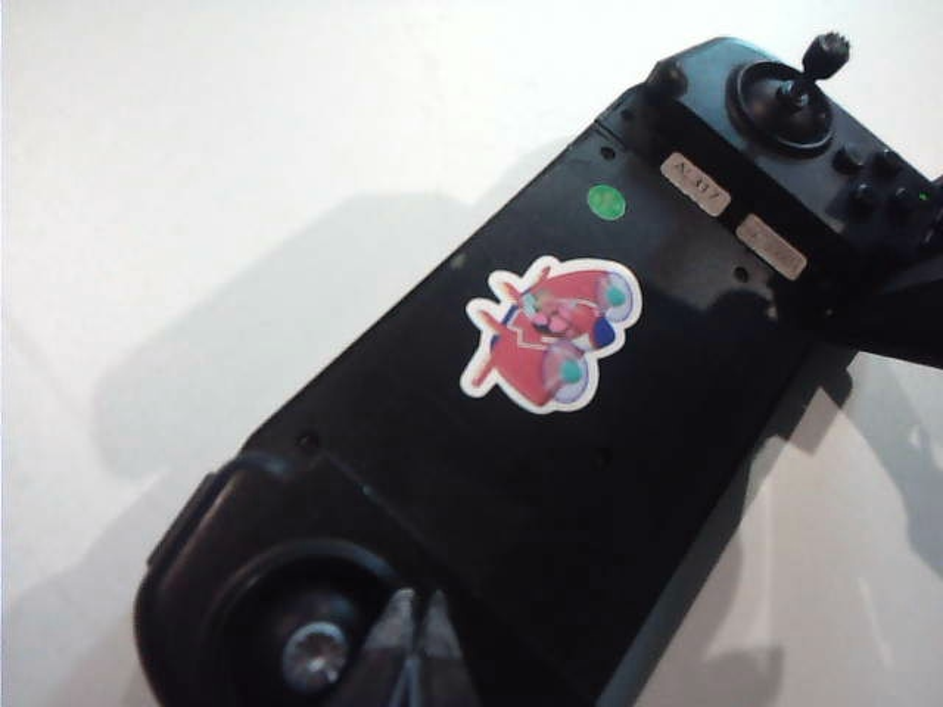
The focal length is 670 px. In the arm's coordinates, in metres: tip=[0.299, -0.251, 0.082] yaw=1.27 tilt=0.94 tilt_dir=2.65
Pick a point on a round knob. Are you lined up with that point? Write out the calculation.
Round knob: at (827, 55)
Spot straight below the gripper: (374, 629)
Error right in the image ~ 0.094 m
Error up in the image ~ 0.134 m
Image right, in the arm's axes = (cos(yaw), sin(yaw)) = (cos(1.27), sin(1.27)) = (0.296, 0.955)
Image up, in the arm's axes = (-sin(yaw), cos(yaw)) = (-0.955, 0.296)
Move = error right * image right + error up * image up = 0.094 * (0.296, 0.955) + 0.134 * (-0.955, 0.296) = (-0.100, 0.129) m
Target = tip + move = (0.299, -0.251) + (-0.100, 0.129) = (0.199, -0.122) m
Length of the move = sqrt((-0.100)**2 + 0.129**2) = 0.163 m
Lined up (within 0.02 m)? 0.163 >= 0.02, so no
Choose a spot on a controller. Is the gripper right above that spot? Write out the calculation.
Controller: at (466, 522)
Spot straight below the gripper: (374, 629)
Error right in the image ~ 0.012 m
Error up in the image ~ 0.018 m
Image right, in the arm's axes = (cos(yaw), sin(yaw)) = (cos(1.27), sin(1.27)) = (0.296, 0.955)
Image up, in the arm's axes = (-sin(yaw), cos(yaw)) = (-0.955, 0.296)
Move = error right * image right + error up * image up = 0.012 * (0.296, 0.955) + 0.018 * (-0.955, 0.296) = (-0.014, 0.017) m
Target = tip + move = (0.299, -0.251) + (-0.014, 0.017) = (0.285, -0.234) m
Length of the move = sqrt((-0.014)**2 + 0.017**2) = 0.022 m
Lined up (within 0.02 m)? 0.022 >= 0.02, so no
